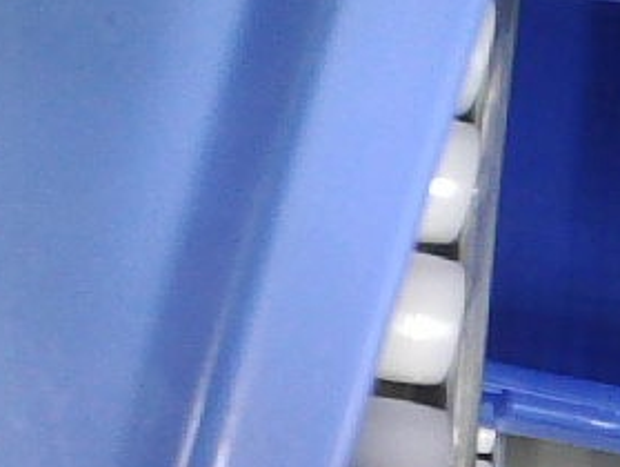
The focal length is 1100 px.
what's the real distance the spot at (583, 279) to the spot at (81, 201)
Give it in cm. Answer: 69.1 centimetres
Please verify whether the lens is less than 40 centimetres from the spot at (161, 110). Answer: Yes
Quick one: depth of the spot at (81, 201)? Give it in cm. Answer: 19.2 centimetres
